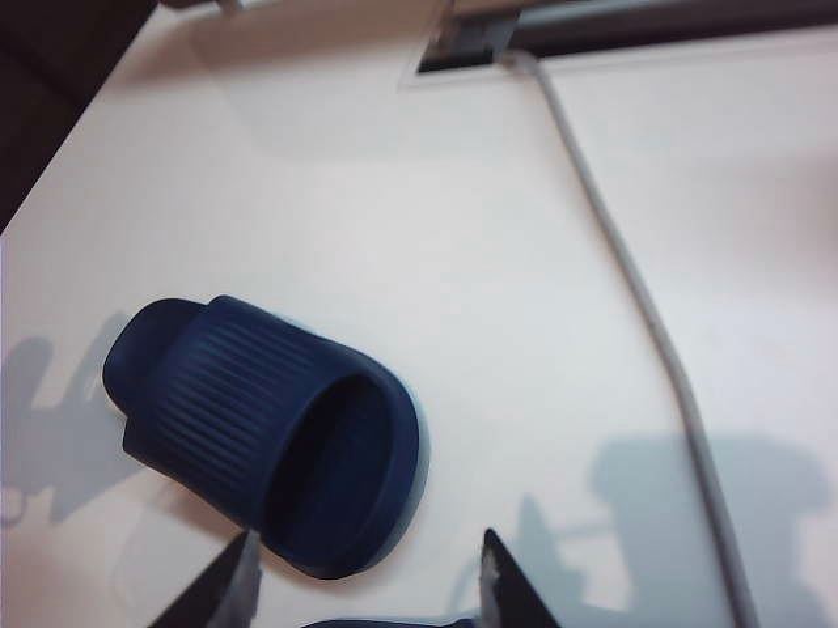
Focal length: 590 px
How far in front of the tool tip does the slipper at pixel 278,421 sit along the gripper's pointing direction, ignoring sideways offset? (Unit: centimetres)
15.6
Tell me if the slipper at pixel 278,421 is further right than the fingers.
No
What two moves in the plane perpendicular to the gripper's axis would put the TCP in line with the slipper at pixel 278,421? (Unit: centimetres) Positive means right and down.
-6.7, 11.6
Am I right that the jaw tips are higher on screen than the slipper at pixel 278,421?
No
